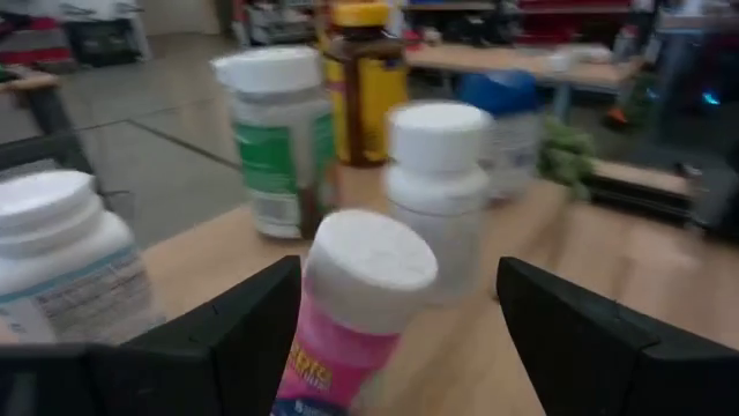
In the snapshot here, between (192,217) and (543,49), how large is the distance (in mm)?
2336

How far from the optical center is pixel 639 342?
0.061 metres

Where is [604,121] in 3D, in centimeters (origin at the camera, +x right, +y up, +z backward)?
(199.2, 76.5, -317.5)

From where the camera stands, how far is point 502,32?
2.669 meters

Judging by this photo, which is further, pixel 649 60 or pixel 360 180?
pixel 649 60

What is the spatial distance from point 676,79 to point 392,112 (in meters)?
1.913

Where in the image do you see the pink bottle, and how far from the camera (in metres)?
[352,312], 0.103 metres

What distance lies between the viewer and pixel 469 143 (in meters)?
0.156

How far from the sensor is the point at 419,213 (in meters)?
0.166

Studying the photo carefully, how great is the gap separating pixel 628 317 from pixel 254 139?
18.9 centimetres

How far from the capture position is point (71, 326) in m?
0.145

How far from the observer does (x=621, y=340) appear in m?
0.062

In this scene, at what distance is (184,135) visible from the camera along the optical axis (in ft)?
11.371

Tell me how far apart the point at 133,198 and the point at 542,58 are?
8.591ft

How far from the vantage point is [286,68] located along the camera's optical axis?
19.8 centimetres

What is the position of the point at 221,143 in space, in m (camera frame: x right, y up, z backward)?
(-1.320, 0.590, -3.264)

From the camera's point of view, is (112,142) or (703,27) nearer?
(703,27)

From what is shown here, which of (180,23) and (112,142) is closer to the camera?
(112,142)
